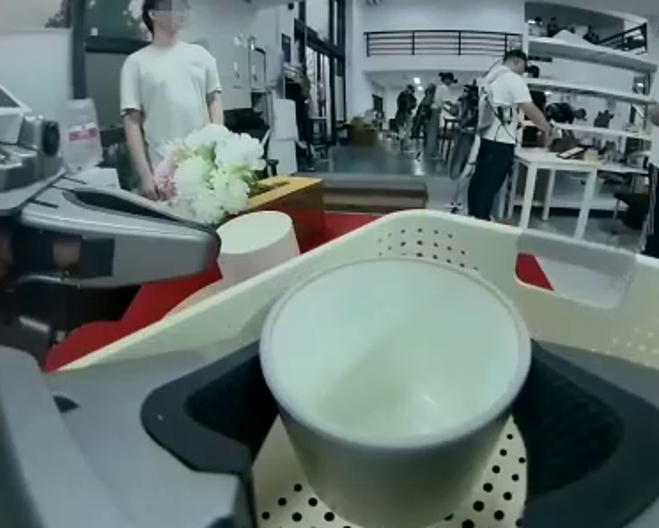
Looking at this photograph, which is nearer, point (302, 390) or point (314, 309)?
point (302, 390)

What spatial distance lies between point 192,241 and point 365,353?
0.114 meters

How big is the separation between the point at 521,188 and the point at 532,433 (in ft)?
9.496

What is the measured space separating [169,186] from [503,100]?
2178 mm

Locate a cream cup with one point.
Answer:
(392, 383)

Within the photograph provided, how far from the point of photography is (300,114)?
12.105 feet

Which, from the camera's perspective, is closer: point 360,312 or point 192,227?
point 360,312

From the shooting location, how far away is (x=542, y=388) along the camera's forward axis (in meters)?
0.056

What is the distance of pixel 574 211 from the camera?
212.8 centimetres

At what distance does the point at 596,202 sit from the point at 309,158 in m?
3.796

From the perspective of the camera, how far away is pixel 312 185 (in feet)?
1.595

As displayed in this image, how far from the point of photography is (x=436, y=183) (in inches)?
130.59

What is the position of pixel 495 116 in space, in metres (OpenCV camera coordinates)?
(1.237, -1.126, 1.578)

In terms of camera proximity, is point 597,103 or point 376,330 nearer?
point 376,330

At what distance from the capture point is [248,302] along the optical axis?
13.2 cm

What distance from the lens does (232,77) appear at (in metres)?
2.382

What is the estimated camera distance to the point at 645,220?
147.9 cm

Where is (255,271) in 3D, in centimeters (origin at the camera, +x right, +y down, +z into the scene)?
(-6.7, 0.8, 25.4)
